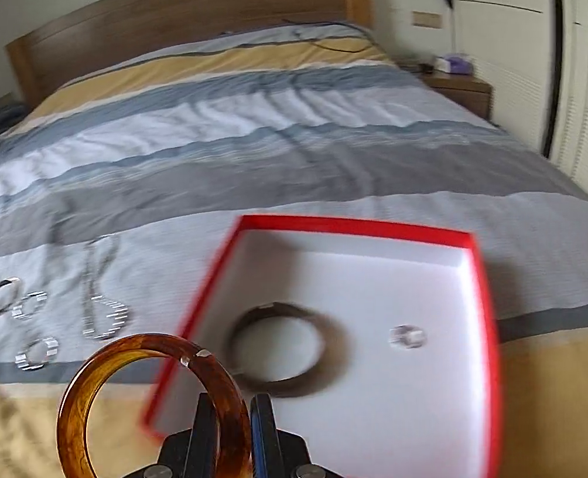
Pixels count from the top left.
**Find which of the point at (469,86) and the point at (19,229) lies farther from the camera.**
the point at (469,86)

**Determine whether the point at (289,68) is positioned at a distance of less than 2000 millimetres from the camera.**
yes

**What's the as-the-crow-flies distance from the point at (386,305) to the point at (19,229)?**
about 525 millimetres

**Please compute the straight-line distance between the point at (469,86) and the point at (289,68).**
about 884 millimetres

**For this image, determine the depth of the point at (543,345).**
about 228 millimetres

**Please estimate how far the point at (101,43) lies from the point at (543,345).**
about 1990 millimetres

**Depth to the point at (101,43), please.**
about 1452 millimetres

